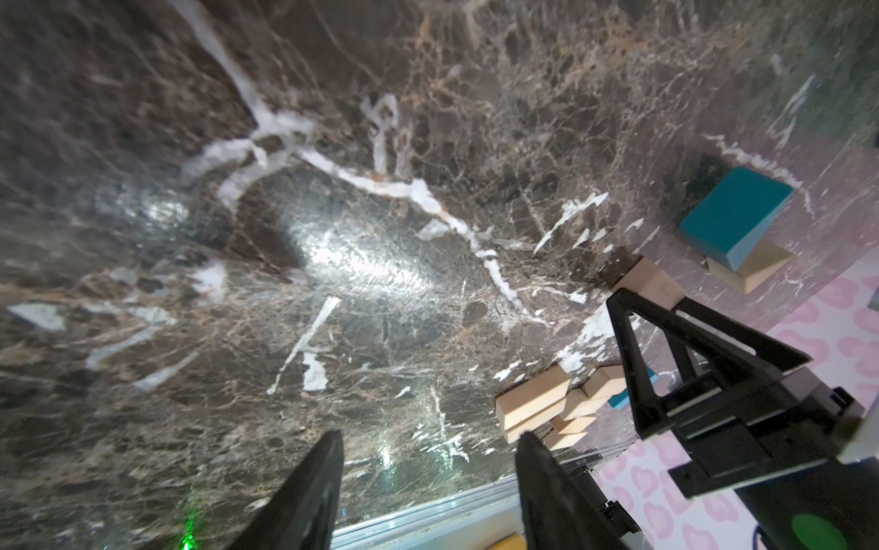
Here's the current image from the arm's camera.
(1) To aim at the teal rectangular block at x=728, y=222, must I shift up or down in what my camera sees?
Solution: Up
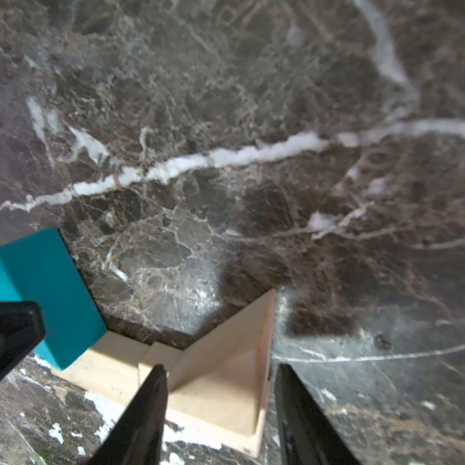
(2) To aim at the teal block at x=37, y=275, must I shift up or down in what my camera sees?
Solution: Up
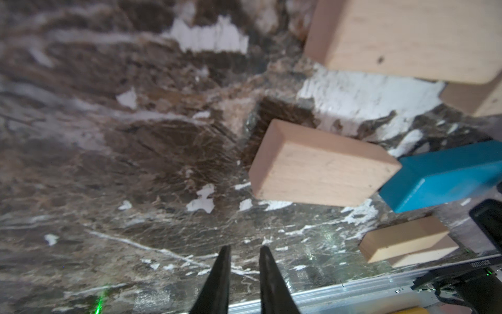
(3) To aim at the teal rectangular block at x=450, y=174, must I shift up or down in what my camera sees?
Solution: Up
